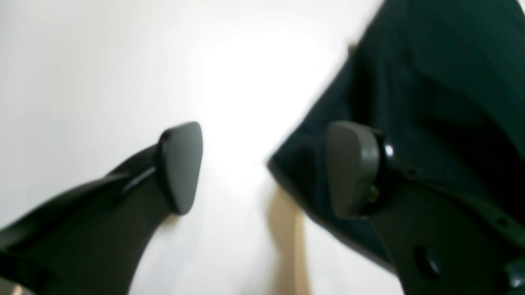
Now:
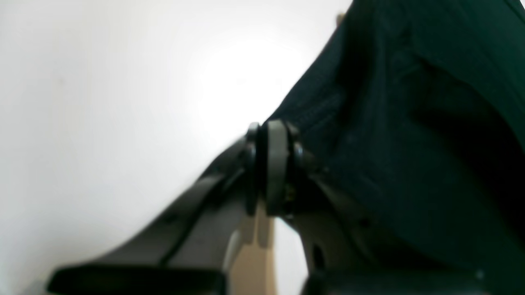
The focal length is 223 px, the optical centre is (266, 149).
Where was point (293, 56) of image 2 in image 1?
[302, 86]
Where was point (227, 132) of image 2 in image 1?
[252, 144]
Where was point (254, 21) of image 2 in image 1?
[272, 62]
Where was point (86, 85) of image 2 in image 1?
[156, 112]
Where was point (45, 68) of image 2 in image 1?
[129, 101]
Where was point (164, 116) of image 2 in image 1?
[208, 133]
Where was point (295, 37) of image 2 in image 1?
[303, 71]
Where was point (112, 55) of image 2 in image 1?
[172, 90]
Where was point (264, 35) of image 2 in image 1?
[279, 71]
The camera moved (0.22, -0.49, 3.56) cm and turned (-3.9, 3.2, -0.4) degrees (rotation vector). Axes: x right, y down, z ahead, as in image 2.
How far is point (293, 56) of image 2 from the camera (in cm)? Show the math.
Match in image 1: (302, 86)
Lens distortion: small
With the camera's turn undone = (302, 86) rotated by (3.9, -3.2, 0.4) degrees = (290, 70)
Disparity in y = 70 - 56 = 14 px
Pixels from centre = 70 - 149 = -79 px
Depth = (focal length * move down - pixels from centre * move ahead) / disparity = (223 * (-0.49) - (-79) * 3.56) / 14 = (-109.27 - (-281.24)) / 14 = 171.97 / 14 = 12.3 cm
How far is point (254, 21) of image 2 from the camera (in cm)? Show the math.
Match in image 1: (272, 62)
Lens distortion: small
With the camera's turn undone = (272, 62) rotated by (3.9, -3.2, 0.4) degrees = (260, 44)
Disparity in y = 44 - 21 = 23 px
Pixels from centre = 44 - 149 = -105 px
Depth = (focal length * move down - pixels from centre * move ahead) / disparity = (223 * (-0.49) - (-105) * 3.56) / 23 = (-109.27 - (-373.8)) / 23 = 264.53 / 23 = 11.5 cm
